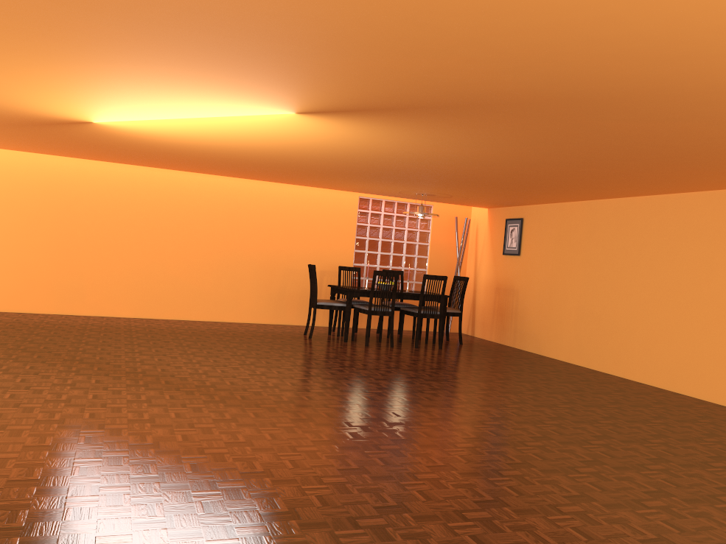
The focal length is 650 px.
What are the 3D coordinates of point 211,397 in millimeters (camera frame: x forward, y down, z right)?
(3943, 755, -911)

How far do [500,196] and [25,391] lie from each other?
503 cm

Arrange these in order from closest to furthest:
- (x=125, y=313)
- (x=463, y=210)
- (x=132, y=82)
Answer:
(x=132, y=82)
(x=125, y=313)
(x=463, y=210)

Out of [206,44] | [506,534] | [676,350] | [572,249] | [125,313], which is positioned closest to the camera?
[506,534]

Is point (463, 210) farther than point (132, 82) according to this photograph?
Yes

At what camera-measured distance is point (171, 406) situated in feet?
11.9

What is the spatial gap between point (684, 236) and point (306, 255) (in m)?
4.36

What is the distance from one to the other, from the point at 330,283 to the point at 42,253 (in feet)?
11.0

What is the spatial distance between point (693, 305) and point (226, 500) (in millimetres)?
4538

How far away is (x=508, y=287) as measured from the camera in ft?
26.5

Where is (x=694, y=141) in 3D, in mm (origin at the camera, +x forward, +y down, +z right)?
(3625, -724, 1839)

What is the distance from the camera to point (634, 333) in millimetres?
6076

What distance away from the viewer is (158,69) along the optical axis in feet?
10.0

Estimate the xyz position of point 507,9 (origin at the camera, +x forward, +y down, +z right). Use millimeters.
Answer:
(2009, -810, 445)

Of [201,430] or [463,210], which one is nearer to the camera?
[201,430]

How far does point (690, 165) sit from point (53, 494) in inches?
162

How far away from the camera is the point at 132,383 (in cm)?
412

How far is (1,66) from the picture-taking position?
3.25m

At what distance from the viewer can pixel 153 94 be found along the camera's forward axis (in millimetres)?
3591

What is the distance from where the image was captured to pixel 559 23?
2085 millimetres

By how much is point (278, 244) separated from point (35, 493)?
5964 millimetres

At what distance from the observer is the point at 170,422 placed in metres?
3.32

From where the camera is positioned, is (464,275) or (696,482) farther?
(464,275)
